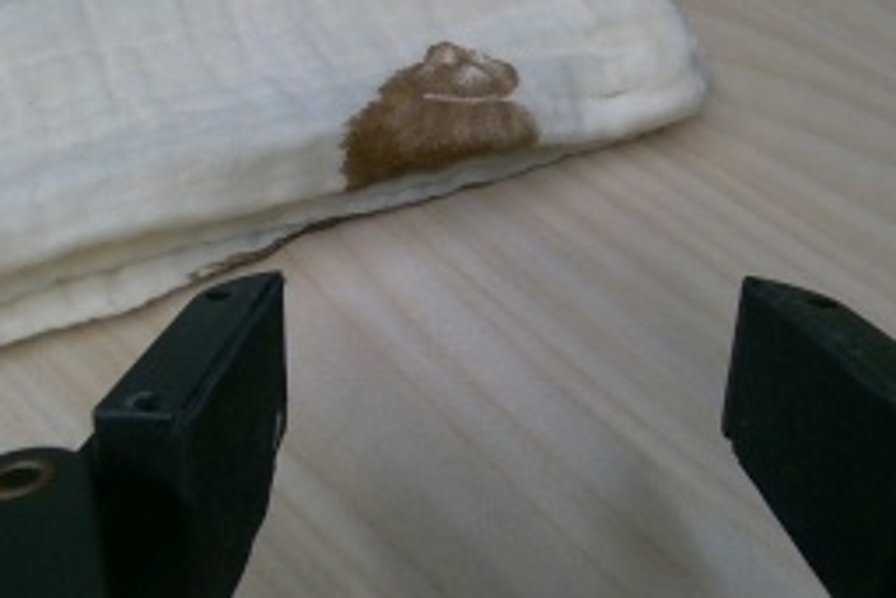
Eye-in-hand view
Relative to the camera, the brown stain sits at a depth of 5.9 in.
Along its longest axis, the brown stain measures 1.4 in.
